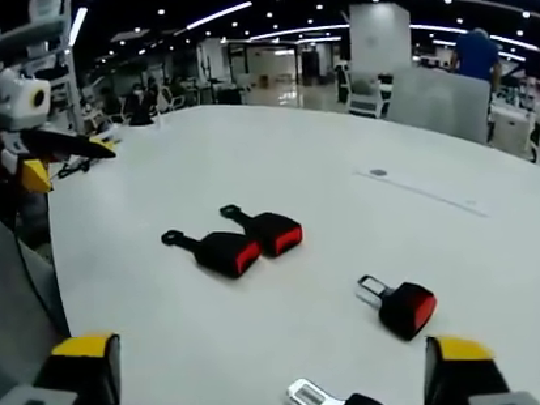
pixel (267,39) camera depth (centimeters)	590
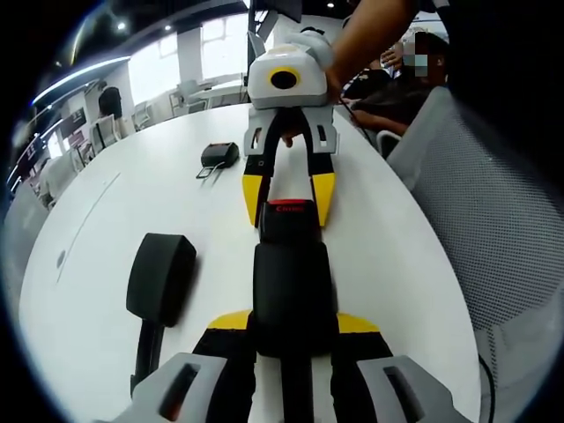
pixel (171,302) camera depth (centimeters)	11
